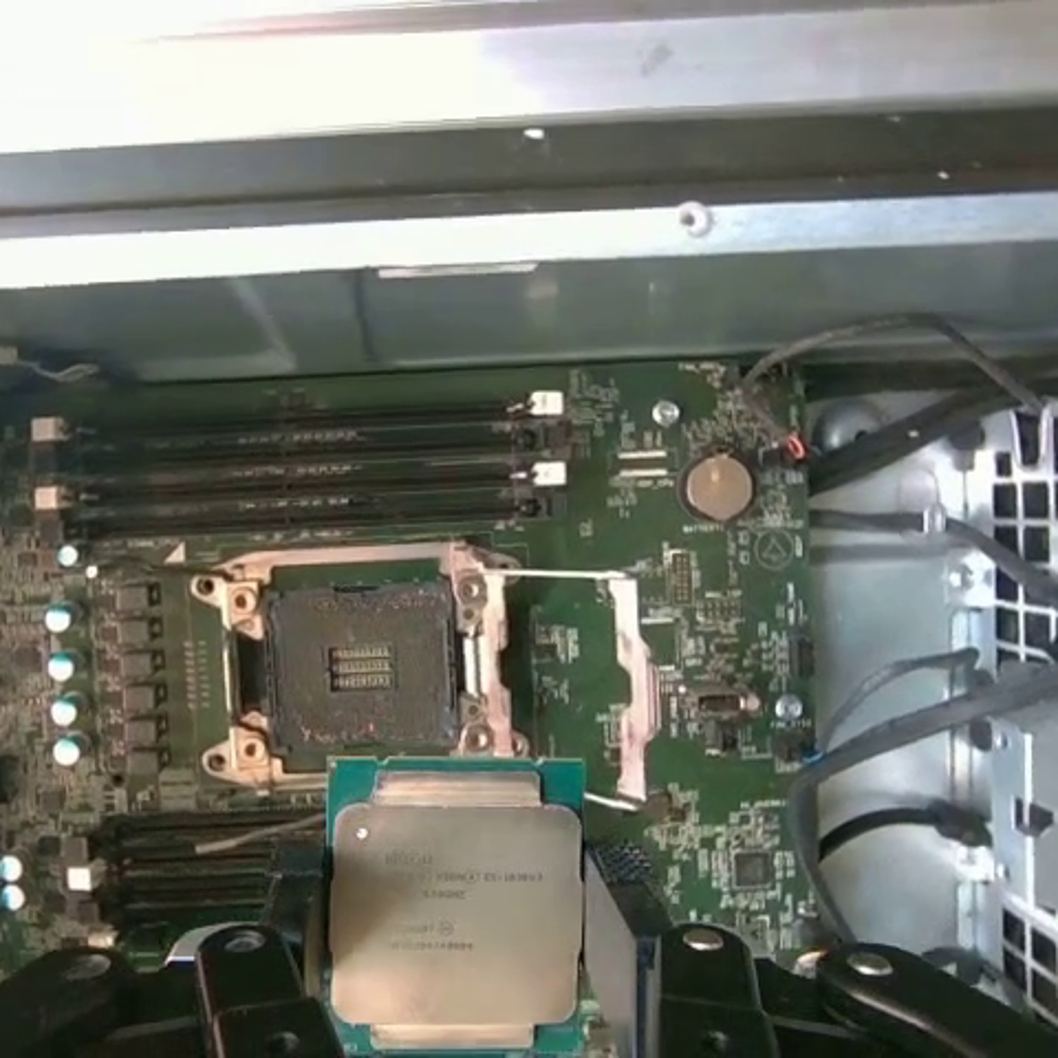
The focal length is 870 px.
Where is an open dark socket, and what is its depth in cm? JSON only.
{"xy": [355, 662], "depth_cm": 27.5}
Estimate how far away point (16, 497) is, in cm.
27.6
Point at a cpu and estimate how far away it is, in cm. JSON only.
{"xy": [450, 893], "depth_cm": 14.5}
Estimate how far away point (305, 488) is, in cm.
27.5
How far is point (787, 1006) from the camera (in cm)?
10.3
